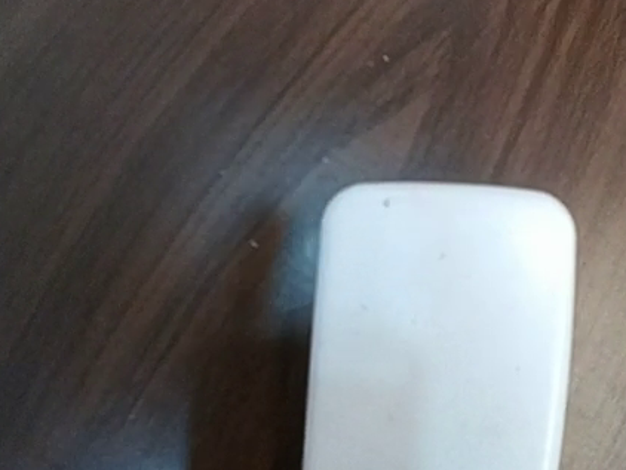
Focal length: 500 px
Find the depth of point (255, 180). (Unit: inches) Leave out the unit.
=> 5
What's the z-distance of point (370, 132) from the camera? (Unit: inches) Leave out the unit.
=> 5
Please report the distance between the lens and point (525, 237). (Unit: inches) Leave out the unit.
=> 4
Check: point (499, 120) nearer than 10 in to camera?
=> yes
what is distance of point (454, 60) to the camera
(Unit: inches) Leave out the unit.
=> 5
I want to know how far point (525, 237) is from point (454, 60). (Unit: inches) Leave out the unit.
=> 2
Estimate the distance from the camera to point (445, 159). (Unit: inches) Leave out the unit.
=> 5
What's the camera's distance to point (22, 392)? (Unit: inches) Leave out the unit.
=> 5
